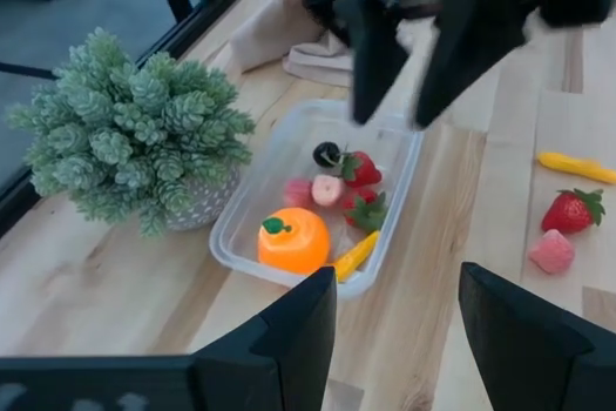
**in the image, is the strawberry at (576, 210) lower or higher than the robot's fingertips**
Higher.

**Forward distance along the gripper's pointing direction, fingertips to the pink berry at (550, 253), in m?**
0.150

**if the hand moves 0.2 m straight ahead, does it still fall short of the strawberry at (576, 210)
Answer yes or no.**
No.

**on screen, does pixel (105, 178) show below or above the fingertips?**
Above.

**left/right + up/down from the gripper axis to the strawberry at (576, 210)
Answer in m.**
right 0.152 and down 0.039

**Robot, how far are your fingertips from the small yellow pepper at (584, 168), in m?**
0.293

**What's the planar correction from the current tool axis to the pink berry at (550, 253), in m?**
right 0.126 and down 0.063

